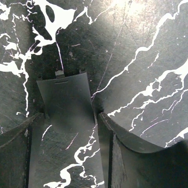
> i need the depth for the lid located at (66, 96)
0.133 metres
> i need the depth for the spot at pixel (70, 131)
0.155 metres
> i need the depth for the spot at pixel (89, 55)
0.121 metres
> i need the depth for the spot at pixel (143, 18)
0.111 metres
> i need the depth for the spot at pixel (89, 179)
0.208 metres
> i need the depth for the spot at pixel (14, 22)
0.104 metres
